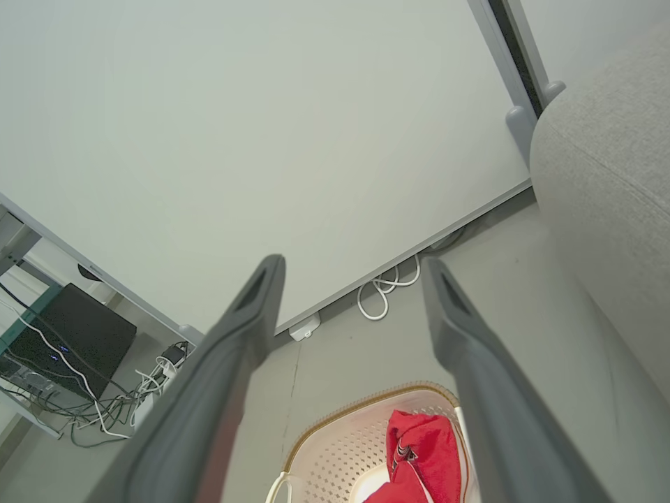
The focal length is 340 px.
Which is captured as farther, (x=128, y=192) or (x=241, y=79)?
(x=128, y=192)

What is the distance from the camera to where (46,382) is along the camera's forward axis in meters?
1.545

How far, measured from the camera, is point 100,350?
183.9cm

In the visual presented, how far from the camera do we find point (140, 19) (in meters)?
0.560

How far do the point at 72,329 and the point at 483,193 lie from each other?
79.89 inches

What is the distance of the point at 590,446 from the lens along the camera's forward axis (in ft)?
1.354

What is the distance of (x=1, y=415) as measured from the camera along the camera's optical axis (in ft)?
6.871

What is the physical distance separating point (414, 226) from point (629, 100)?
513 millimetres

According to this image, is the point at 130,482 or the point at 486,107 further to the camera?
the point at 486,107

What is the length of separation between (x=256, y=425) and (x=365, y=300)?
41.6 centimetres

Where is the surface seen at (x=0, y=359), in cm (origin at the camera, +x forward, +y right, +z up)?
(143.5, -139.7, -45.1)

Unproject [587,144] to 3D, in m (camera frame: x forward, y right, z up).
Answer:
(0.305, 0.241, 0.102)

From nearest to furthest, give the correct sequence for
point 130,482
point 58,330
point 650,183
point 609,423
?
point 130,482
point 650,183
point 609,423
point 58,330

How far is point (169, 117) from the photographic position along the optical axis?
0.650 m

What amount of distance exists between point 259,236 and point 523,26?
66.1cm

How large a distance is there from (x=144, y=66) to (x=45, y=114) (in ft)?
0.739

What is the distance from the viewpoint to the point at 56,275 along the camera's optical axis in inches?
80.13

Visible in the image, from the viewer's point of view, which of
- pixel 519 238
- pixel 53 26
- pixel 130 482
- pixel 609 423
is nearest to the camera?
pixel 130 482

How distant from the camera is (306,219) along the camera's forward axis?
772mm

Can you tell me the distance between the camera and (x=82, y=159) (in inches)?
27.36

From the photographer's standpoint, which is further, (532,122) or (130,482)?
(532,122)

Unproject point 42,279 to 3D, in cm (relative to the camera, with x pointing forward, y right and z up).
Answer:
(194.7, -163.7, -15.8)

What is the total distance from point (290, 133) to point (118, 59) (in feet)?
1.032
